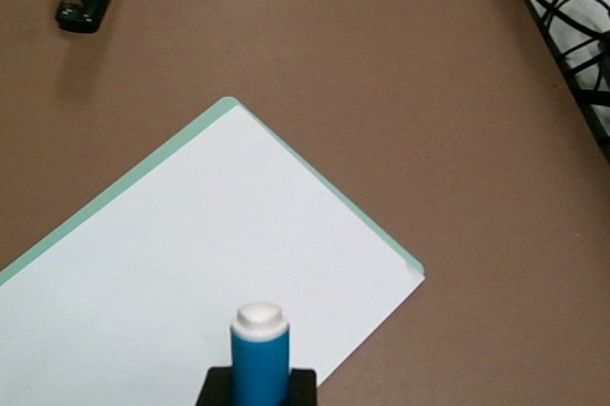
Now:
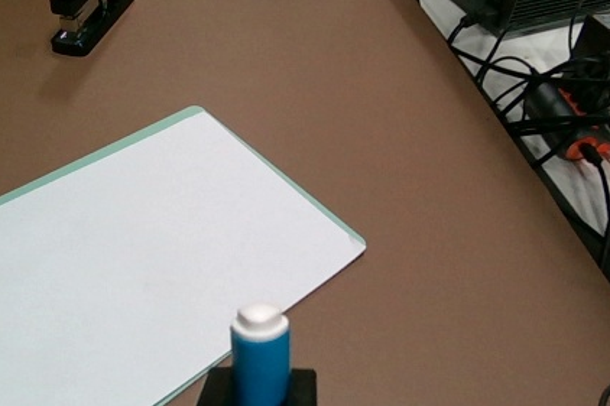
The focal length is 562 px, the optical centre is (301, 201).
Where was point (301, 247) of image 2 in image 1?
[357, 281]
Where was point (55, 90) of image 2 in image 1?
[72, 87]
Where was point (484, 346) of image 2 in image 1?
[545, 385]
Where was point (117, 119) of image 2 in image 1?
[146, 122]
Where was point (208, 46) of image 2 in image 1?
[232, 4]
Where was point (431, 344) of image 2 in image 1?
[492, 386]
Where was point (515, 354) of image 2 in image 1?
[575, 392]
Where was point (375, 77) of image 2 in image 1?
[425, 33]
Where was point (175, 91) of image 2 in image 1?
[203, 76]
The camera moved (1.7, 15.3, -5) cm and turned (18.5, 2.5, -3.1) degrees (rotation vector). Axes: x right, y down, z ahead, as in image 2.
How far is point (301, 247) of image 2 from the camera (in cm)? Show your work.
Same point in image 1: (357, 281)
Lens distortion: small
Corrected for the turn = (357, 281) rotated by (-18.5, -2.5, 3.1) degrees = (327, 484)
Disparity in y = 484 − 247 = 237 px
Pixels from centre = 484 − 201 = 283 px
Depth = (focal length × move down − pixels from centre × move ahead) / disparity = (562 × 15.3 − 283 × (-5)) / 237 = (8598.6 − (-1415)) / 237 = 10013.6 / 237 = 42.3 cm
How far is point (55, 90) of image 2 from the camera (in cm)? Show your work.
Same point in image 1: (72, 87)
Lens distortion: small
Corrected for the turn = (72, 87) rotated by (-18.5, -2.5, 3.1) degrees = (48, 257)
Disparity in y = 257 − 90 = 167 px
Pixels from centre = 257 − 201 = 56 px
Depth = (focal length × move down − pixels from centre × move ahead) / disparity = (562 × 15.3 − 56 × (-5)) / 167 = (8598.6 − (-280)) / 167 = 8878.6 / 167 = 53.2 cm
